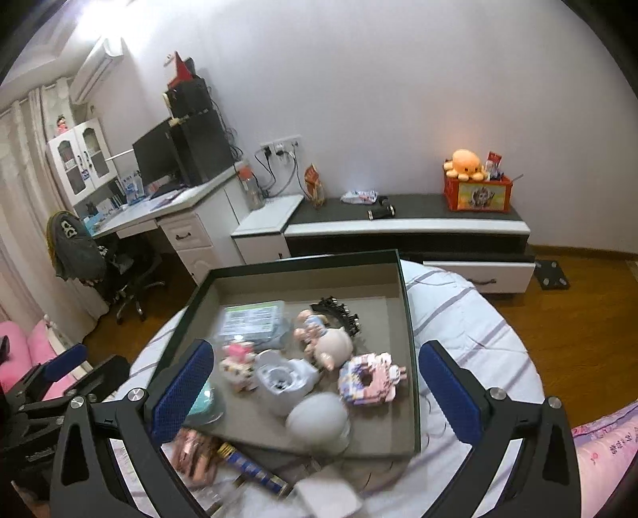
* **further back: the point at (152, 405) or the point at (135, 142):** the point at (135, 142)
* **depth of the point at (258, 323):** 281 mm
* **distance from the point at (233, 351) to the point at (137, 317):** 1920 mm
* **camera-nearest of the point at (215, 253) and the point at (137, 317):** the point at (215, 253)
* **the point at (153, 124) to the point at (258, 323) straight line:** 1869 mm
